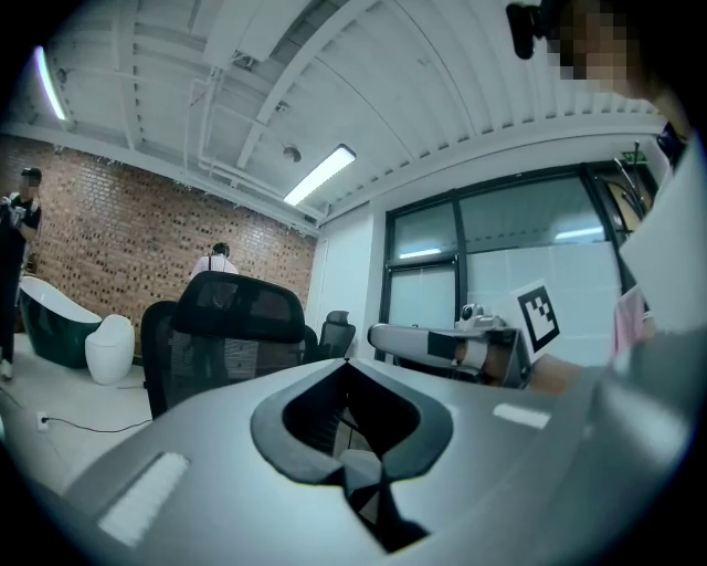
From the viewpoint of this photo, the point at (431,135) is 1.30 m away.
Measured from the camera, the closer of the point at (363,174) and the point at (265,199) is the point at (363,174).
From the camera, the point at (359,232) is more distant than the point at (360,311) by 0.37 m.
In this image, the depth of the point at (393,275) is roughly 2.10 m.
